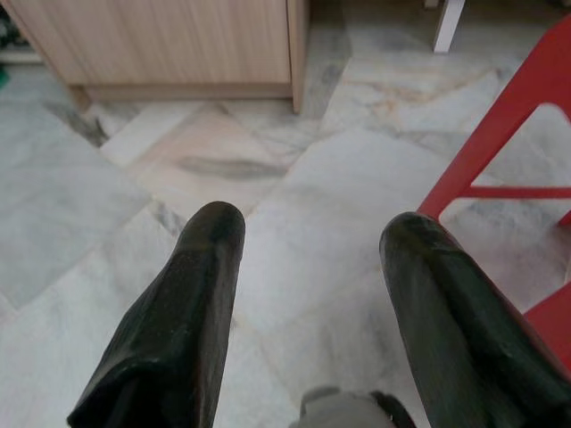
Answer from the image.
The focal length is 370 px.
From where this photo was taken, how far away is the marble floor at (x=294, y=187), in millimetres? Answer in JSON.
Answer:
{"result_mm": 764}
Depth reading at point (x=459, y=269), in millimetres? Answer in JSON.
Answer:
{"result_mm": 70}
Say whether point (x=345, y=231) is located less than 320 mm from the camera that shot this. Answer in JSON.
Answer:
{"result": false}
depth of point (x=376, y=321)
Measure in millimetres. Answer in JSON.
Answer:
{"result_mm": 598}
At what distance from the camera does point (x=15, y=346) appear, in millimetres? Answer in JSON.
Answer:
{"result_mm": 613}
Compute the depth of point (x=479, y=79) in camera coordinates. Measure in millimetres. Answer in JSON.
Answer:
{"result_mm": 916}
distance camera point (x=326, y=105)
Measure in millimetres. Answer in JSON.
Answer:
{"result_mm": 899}
